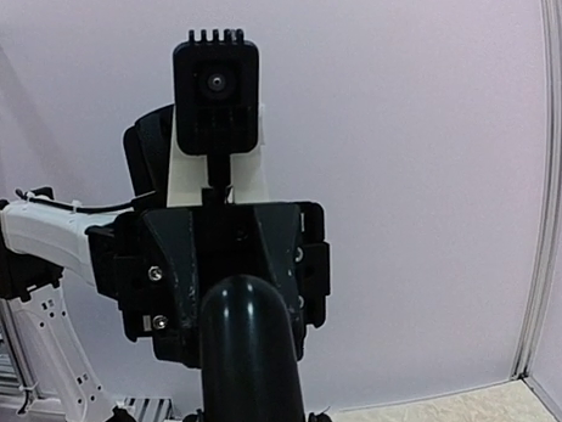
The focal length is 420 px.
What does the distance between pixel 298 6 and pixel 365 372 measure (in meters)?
0.64

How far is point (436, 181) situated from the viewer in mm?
651

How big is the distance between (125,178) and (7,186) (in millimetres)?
226

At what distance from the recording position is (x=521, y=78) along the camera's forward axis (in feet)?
2.03

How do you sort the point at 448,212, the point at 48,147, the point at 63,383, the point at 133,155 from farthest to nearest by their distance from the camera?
the point at 448,212 > the point at 48,147 > the point at 63,383 > the point at 133,155

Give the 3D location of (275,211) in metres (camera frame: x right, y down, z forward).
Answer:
(-0.002, 0.000, 0.171)

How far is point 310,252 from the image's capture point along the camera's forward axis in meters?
0.20

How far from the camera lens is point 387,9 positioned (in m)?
0.58

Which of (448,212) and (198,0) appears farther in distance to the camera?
(448,212)

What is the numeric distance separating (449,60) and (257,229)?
1.913 feet

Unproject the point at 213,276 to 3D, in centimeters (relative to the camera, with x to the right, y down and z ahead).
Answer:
(-3.0, 2.9, 18.3)

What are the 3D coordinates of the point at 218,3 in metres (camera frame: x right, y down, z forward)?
(-0.090, -0.312, 0.565)

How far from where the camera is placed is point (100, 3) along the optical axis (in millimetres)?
550

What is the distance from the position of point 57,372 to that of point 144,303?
0.36 metres

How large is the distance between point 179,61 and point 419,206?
1.867 ft

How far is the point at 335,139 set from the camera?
2.051 feet

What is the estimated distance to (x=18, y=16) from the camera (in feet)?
1.77

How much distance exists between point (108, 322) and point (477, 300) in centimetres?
68.4

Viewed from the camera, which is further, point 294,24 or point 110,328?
point 110,328

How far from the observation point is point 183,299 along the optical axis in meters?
0.11

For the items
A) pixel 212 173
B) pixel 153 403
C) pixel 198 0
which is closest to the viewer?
pixel 212 173

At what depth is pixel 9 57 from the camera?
1.823 feet

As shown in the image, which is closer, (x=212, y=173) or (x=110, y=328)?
(x=212, y=173)
